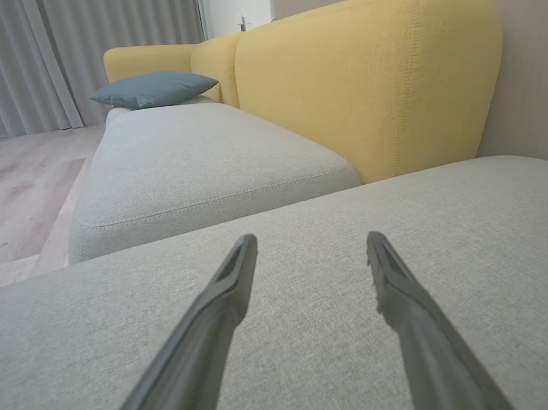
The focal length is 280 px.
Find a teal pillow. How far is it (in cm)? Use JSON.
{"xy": [158, 89], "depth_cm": 132.0}
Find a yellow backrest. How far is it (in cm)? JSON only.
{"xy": [367, 73], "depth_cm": 57.9}
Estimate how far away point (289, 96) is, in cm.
90.4
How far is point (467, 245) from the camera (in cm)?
25.7
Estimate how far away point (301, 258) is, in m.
0.252
